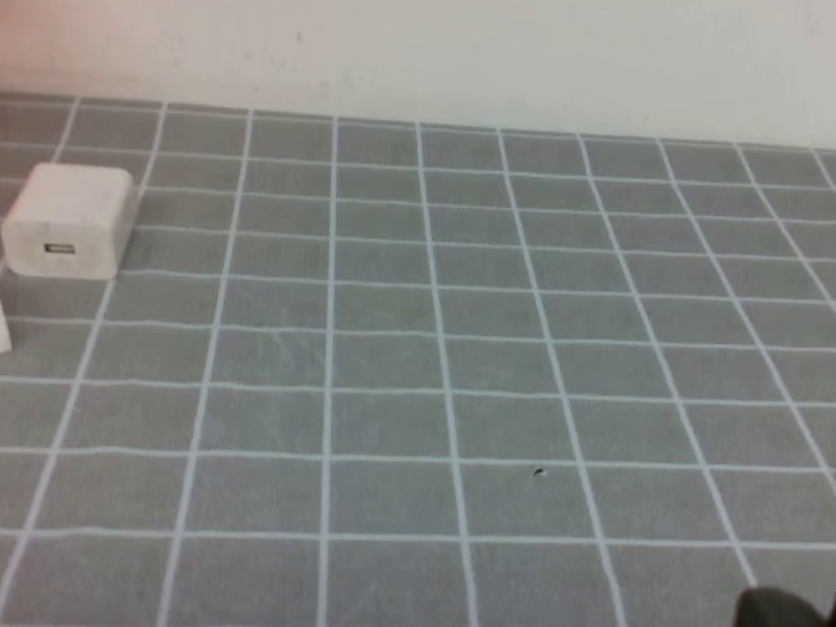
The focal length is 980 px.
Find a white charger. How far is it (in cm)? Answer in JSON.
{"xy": [67, 226], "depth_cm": 43.0}
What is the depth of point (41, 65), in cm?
57.5
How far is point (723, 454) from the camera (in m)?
0.41
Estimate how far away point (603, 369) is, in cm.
43.8
